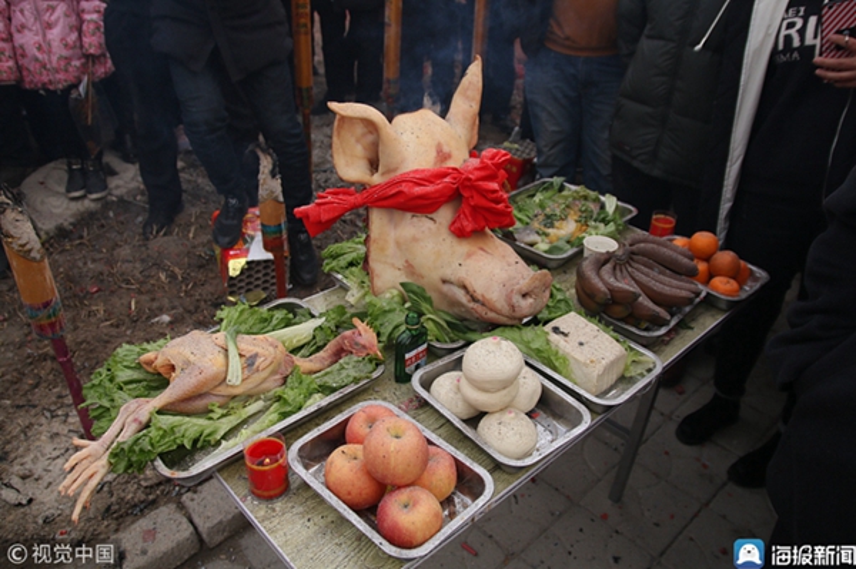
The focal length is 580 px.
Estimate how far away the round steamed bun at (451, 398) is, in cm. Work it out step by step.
Opposite edges: (442, 374), (464, 419)
Real span ≈ 20.0 cm
Apparent span = √((464 − 442)² + (419 − 374)²) = 50 px
Depth = focal length × real span / apparent span = 580 × 20.0 / 50 = 232.0 cm
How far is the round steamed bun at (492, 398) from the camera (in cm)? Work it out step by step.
Opposite edges: (459, 388), (517, 393)
Real span ≈ 22.0 cm
Apparent span = √((517 − 459)² + (393 − 388)²) = 58 px
Depth = focal length × real span / apparent span = 580 × 22.0 / 58 = 220.0 cm
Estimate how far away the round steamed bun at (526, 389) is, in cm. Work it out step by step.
Opposite edges: (534, 371), (521, 412)
Real span ≈ 17.1 cm
Apparent span = √((534 − 521)² + (412 − 371)²) = 43 px
Depth = focal length × real span / apparent span = 580 × 17.1 / 43 = 230.7 cm
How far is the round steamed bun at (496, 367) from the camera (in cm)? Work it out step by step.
Opposite edges: (461, 365), (523, 364)
Real span ≈ 22.7 cm
Apparent span = √((523 − 461)² + (365 − 364)²) = 62 px
Depth = focal length × real span / apparent span = 580 × 22.7 / 62 = 212.4 cm
